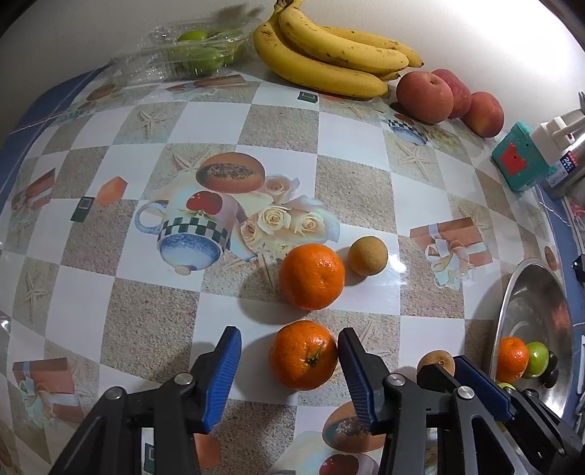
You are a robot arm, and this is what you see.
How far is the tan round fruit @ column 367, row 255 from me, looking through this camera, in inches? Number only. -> 5.6
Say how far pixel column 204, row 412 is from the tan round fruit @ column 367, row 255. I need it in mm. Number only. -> 119
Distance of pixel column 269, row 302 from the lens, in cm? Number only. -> 14.3
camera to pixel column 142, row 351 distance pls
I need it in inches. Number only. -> 4.6
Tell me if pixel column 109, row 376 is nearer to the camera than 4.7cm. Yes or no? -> No.
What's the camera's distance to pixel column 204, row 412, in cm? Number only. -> 5.7
